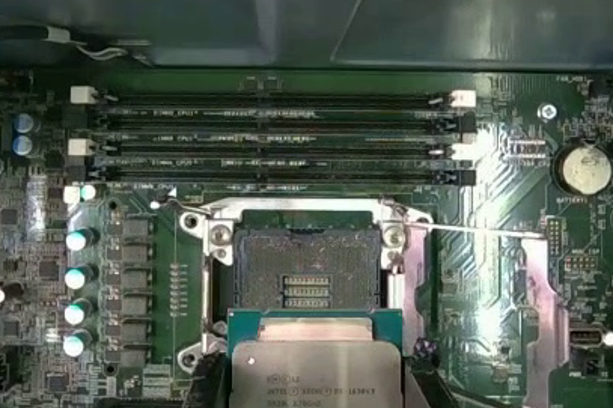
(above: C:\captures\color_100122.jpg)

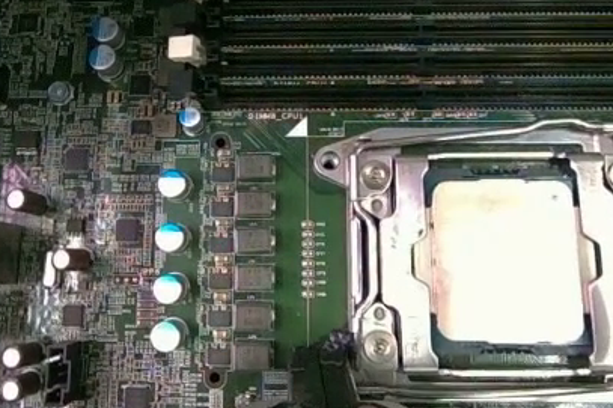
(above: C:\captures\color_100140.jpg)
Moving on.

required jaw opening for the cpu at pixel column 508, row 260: 40 millimeters.
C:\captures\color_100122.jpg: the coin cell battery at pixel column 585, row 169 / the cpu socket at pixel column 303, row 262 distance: 120 millimeters.
